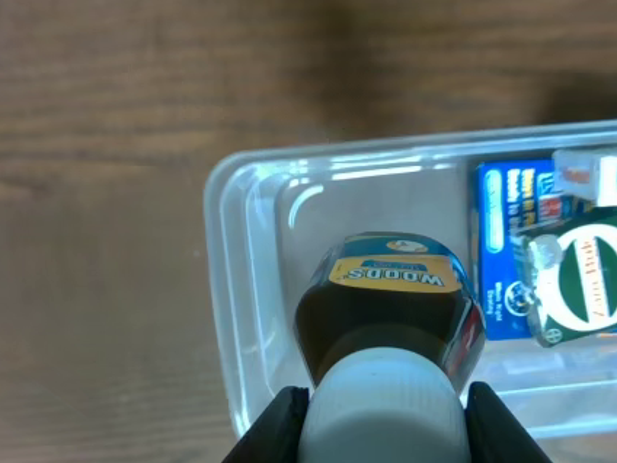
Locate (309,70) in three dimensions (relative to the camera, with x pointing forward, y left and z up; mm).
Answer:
(283, -1, 95)

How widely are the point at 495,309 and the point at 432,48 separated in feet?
0.512

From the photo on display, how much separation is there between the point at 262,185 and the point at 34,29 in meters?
0.158

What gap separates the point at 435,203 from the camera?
280mm

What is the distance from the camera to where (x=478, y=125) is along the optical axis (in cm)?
27.5

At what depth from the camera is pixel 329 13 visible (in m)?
0.278

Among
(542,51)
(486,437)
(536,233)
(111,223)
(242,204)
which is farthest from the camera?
(111,223)

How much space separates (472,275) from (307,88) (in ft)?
0.491

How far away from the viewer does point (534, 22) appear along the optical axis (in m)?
0.265

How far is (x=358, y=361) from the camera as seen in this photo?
84mm

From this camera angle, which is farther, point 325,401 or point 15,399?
point 15,399

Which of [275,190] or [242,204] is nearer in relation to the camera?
[242,204]

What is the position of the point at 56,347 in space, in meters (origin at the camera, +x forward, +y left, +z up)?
(0.317, 0.157, -0.073)

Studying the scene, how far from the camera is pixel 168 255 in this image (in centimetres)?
30.3

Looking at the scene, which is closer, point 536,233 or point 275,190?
point 536,233

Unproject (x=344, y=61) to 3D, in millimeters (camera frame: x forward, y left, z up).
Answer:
(280, -22, 100)

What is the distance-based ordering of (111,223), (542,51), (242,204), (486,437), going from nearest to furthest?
(486,437) → (242,204) → (542,51) → (111,223)

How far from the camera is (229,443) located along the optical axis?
31.1cm

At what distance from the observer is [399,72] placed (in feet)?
0.909

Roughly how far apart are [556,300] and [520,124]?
0.361 ft

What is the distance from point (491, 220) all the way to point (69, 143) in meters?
0.251

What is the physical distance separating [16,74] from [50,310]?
5.58 inches

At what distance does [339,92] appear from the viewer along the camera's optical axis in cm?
28.2
